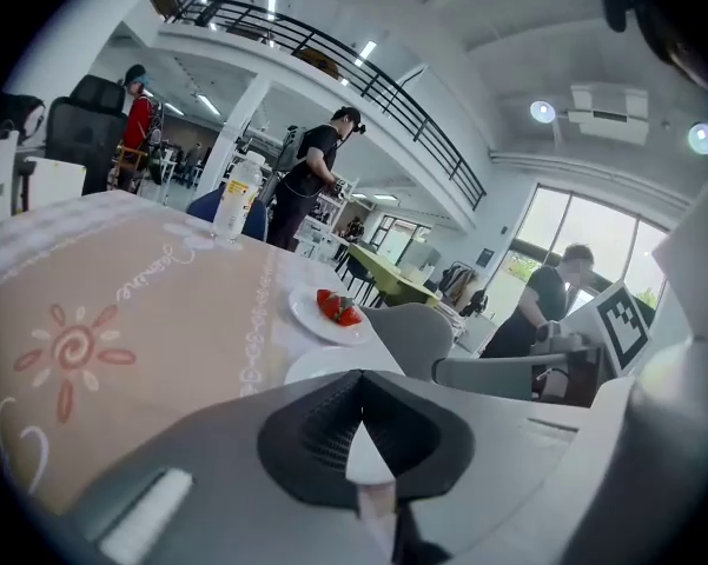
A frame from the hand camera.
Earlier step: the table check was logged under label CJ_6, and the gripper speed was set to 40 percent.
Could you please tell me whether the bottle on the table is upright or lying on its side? The bottle is standing upright.
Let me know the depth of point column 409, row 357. approx. 0.570 metres
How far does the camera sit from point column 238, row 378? approx. 0.125 metres
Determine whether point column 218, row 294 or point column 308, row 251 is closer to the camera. point column 218, row 294
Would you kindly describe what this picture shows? A wide-angle view past a gripper shows a table with a patterned cloth, a bottle and red food on a white plate, with several people in a bright, open workspace behind it.
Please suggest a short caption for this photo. Gripper beside a table in a bright workspace
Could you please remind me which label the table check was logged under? The table check was logged under label CJ_6.
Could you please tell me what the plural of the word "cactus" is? Cacti or cactuses
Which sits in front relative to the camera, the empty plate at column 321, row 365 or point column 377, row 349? the empty plate at column 321, row 365
